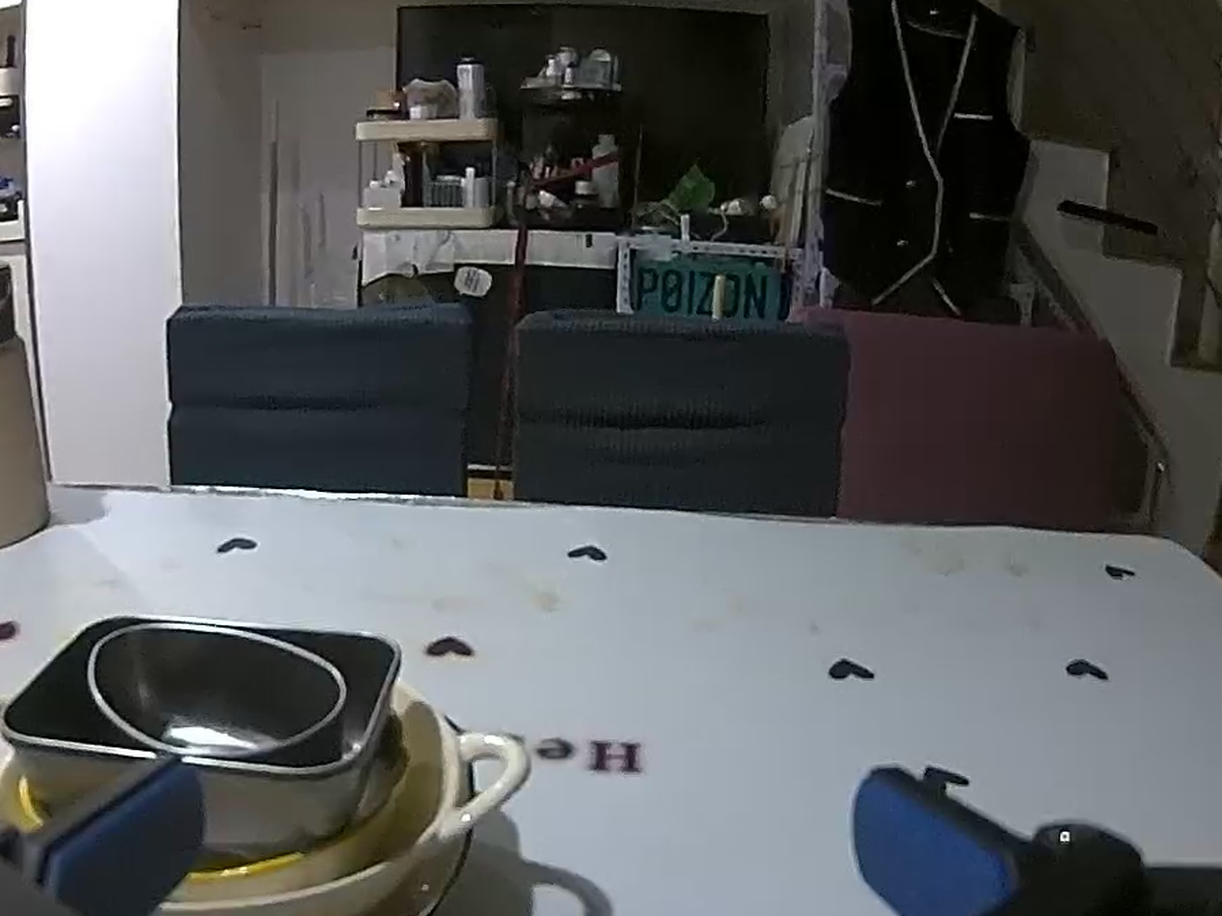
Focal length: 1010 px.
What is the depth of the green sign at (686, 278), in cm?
219.2
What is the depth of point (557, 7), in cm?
221.0
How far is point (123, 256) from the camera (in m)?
2.136
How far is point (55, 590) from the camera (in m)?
0.620
